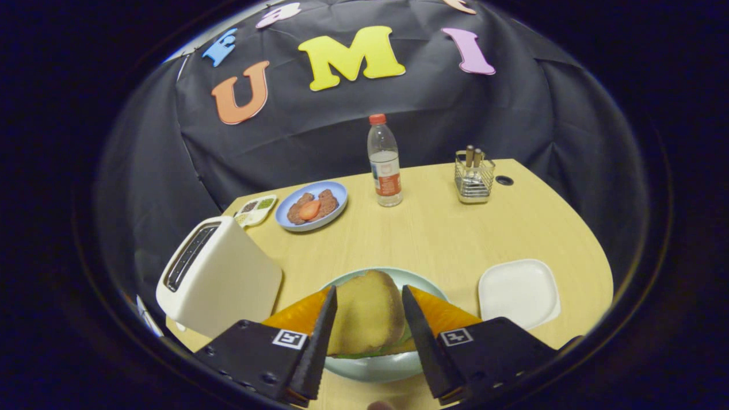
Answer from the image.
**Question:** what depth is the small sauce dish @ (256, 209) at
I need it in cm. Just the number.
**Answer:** 56

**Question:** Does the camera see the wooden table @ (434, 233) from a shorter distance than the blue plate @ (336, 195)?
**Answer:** yes

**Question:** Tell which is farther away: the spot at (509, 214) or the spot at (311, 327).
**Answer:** spot at (509, 214)

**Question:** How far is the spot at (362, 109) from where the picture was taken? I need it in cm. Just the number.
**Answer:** 60

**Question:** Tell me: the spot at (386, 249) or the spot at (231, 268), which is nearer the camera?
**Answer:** spot at (231, 268)

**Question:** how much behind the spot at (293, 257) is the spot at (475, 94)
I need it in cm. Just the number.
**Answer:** 13

